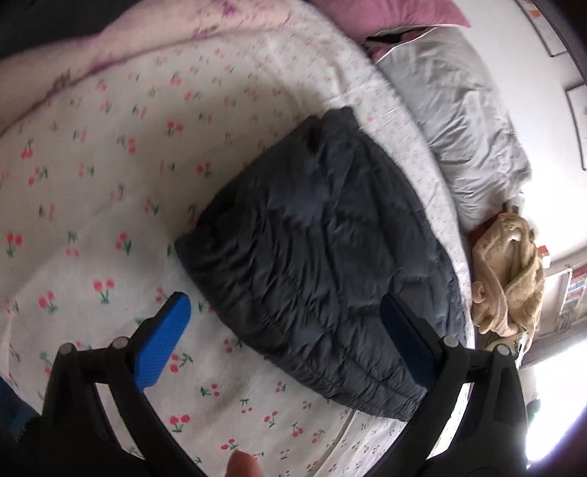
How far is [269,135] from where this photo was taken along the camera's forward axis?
20.6cm

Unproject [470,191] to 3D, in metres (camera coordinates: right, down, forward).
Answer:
(0.670, -0.179, 0.611)

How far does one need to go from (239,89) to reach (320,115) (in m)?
0.109

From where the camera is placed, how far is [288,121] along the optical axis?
224mm

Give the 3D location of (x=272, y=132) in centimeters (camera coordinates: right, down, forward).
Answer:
(-1.4, -10.8, 20.8)

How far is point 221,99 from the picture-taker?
0.594 ft

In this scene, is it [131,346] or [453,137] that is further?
[453,137]

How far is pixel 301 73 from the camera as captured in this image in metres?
0.256

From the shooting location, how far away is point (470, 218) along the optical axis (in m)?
0.668

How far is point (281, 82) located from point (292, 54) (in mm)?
94

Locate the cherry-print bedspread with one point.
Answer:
[92,184]

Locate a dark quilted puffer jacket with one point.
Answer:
(312, 264)

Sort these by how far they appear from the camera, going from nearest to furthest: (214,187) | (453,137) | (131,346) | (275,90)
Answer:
(131,346) → (214,187) → (275,90) → (453,137)

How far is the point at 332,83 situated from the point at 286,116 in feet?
0.489

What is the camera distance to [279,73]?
232mm

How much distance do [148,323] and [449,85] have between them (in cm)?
81.9

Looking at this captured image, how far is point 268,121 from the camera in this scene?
0.208m

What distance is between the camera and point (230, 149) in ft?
0.583
